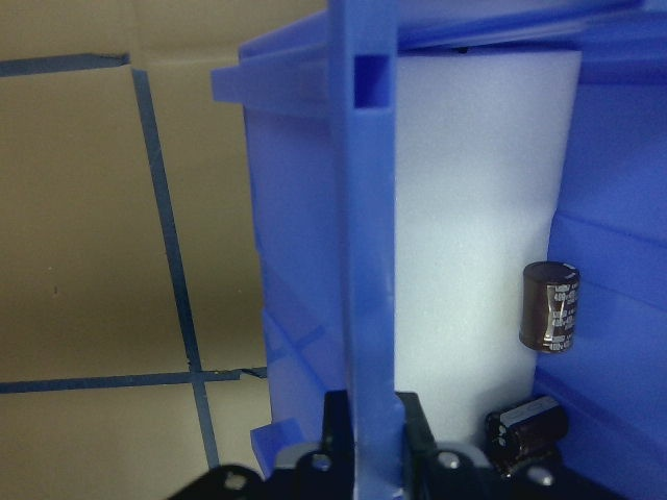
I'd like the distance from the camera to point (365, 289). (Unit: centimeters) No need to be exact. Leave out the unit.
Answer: 11
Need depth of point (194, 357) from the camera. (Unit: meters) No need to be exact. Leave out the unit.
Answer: 0.38
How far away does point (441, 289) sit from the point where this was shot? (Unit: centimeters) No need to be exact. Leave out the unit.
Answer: 25
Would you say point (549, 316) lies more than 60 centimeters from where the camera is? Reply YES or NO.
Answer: NO.
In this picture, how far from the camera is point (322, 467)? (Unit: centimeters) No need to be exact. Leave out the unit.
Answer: 11
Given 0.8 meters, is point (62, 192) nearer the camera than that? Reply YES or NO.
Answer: YES.
